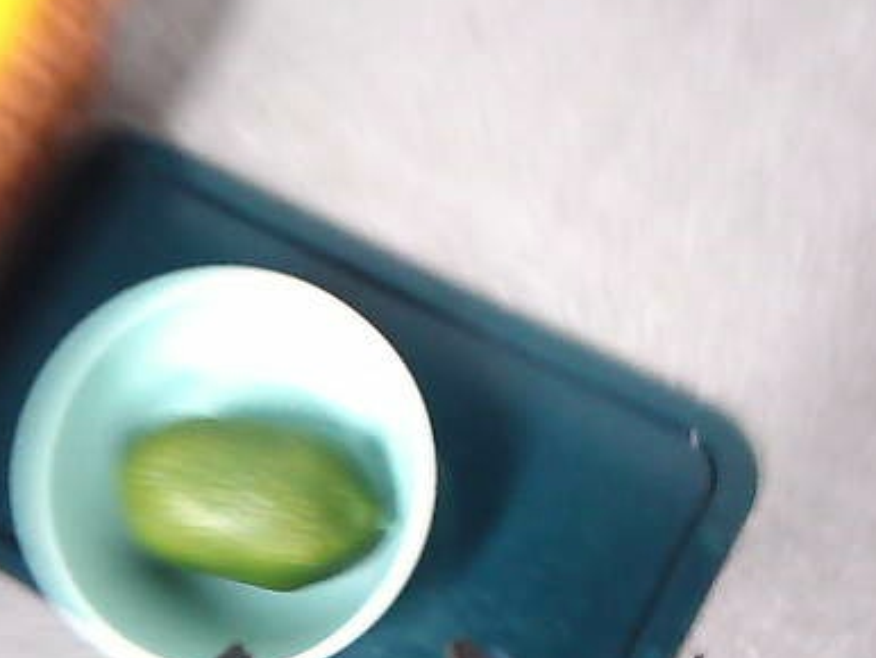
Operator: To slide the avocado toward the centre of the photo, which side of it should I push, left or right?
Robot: left
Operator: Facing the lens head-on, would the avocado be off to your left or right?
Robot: right
